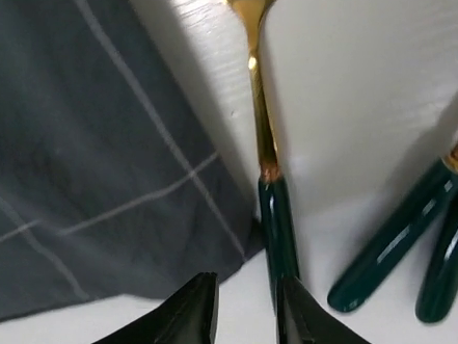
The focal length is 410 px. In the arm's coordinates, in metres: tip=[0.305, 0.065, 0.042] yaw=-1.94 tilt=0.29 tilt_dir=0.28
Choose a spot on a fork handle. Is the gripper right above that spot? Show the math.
Fork handle: at (278, 234)
Going straight down, the gripper lands at: (257, 246)
Gap right in the image ≈ 0.009 m
Gap up in the image ≈ 0.008 m
Image right, in the arm's axes = (cos(yaw), sin(yaw)) = (cos(-1.94), sin(-1.94)) = (-0.361, -0.933)
Image up, in the arm's axes = (-sin(yaw), cos(yaw)) = (0.933, -0.361)
Move = gap right · image right + gap up · image up = 0.009 · (-0.361, -0.933) + 0.008 · (0.933, -0.361) = (0.004, -0.011) m
New position = tip + move = (0.305, 0.065) + (0.004, -0.011) = (0.309, 0.054) m
Length of the move = √(0.004² + (-0.011)²) = 0.012 m
Lined up (within 0.02 m)? 0.012 < 0.02, so yes
